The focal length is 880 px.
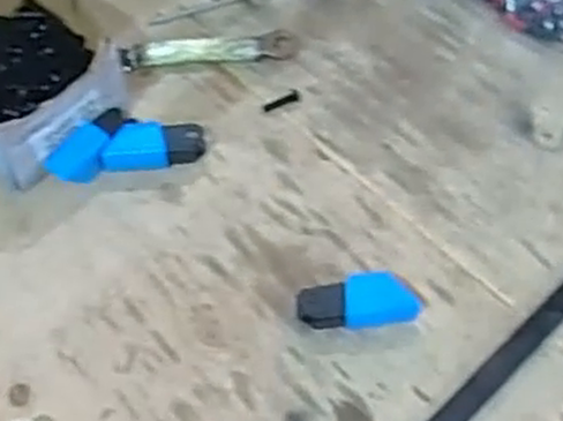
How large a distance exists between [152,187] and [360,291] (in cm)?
20.9

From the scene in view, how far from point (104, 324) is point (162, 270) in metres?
0.065

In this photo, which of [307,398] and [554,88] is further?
[554,88]

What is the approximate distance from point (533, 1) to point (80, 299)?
503 mm

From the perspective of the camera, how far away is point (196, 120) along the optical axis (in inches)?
31.06

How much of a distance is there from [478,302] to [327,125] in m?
0.207

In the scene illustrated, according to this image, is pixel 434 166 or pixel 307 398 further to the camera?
pixel 434 166

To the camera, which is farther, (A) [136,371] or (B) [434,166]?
(B) [434,166]

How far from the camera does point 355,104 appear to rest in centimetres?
80.5

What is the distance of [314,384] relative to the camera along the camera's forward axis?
2.166 feet

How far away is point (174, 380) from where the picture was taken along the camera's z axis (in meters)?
0.661

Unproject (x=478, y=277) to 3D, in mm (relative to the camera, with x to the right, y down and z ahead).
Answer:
(154, 52, 708)

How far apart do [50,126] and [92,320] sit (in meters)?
0.165

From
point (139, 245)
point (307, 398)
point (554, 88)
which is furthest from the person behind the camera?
point (554, 88)

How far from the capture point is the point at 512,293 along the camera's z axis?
0.697 metres

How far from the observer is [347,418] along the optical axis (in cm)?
64.5

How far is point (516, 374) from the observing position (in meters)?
0.669

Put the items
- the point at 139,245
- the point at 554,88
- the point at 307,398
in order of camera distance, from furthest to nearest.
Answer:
the point at 554,88 > the point at 139,245 > the point at 307,398

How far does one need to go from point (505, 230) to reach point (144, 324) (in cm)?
30.4

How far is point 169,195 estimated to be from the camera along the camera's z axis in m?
0.751

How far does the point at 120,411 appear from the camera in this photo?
64.7cm

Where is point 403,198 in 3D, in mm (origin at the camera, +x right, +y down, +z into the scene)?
(102, -10, 749)

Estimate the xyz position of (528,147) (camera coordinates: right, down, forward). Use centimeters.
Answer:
(21.4, -5.6, 78.1)
